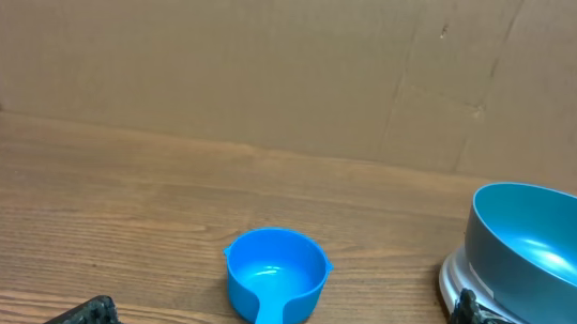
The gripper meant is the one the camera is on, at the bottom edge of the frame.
### Identify whether the small blue scoop located at <278, 263> is left or right of the gripper in the image. Use a full sentence.
The side of the gripper that the small blue scoop located at <278, 263> is on is the left.

### Identify whether the blue bowl located at <549, 242> is left or right of the gripper in the image. Use a full sentence.
The side of the gripper that the blue bowl located at <549, 242> is on is the right.

### Teleop check — nudging the hand 10 in forward, would it still be short of the small blue scoop located at <278, 263>? Yes or no?
No

### What is the projected distance from the fingertips to the blue bowl located at <549, 242> along the approach direction? (Unit: inches) Use a full sentence.
Looking down the gripper's axis, the fingertips are behind the blue bowl located at <549, 242> by 9.3 in.

